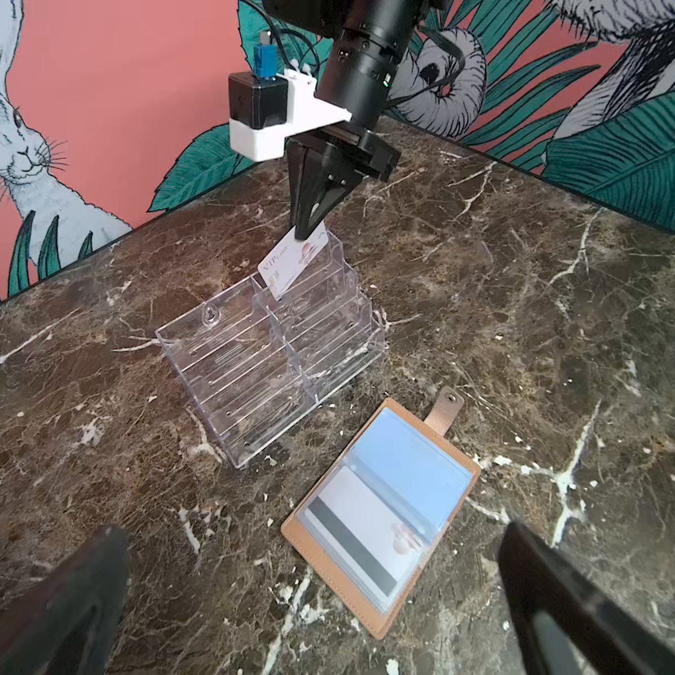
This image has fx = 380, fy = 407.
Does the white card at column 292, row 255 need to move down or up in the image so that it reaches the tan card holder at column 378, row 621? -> Down
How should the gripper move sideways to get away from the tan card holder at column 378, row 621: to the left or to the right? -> Left
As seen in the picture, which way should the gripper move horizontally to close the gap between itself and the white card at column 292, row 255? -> Left
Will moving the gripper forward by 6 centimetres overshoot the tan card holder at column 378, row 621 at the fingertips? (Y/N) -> N
